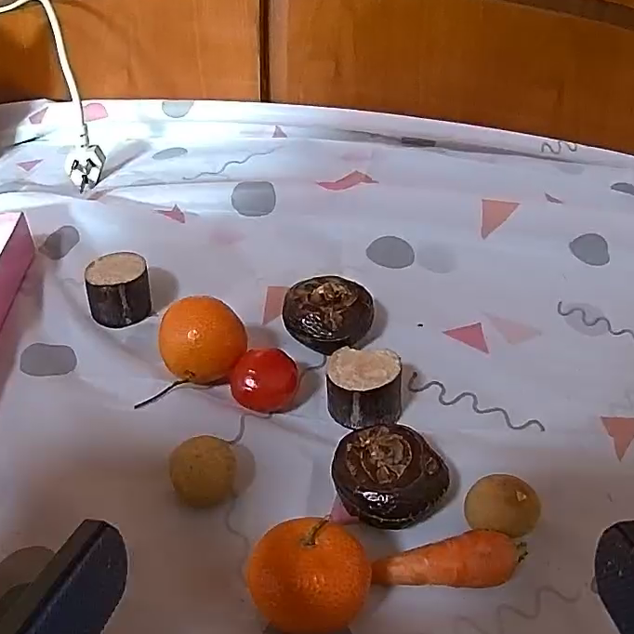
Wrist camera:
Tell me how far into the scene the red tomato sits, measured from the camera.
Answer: 24.2 centimeters.
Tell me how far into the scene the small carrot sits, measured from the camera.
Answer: 18.5 centimeters.
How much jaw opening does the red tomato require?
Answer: 2.9 centimeters.
